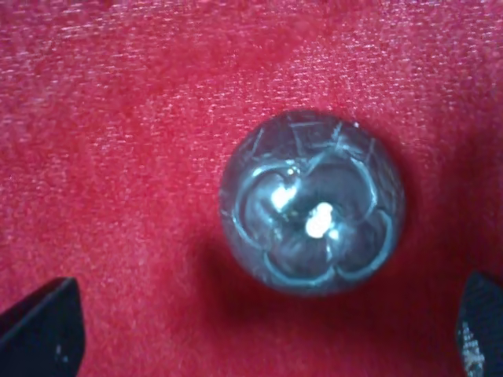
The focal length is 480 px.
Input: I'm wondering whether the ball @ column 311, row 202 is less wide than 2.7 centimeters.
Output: No.
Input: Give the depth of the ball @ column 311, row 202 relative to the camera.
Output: Approx. 135 millimeters.
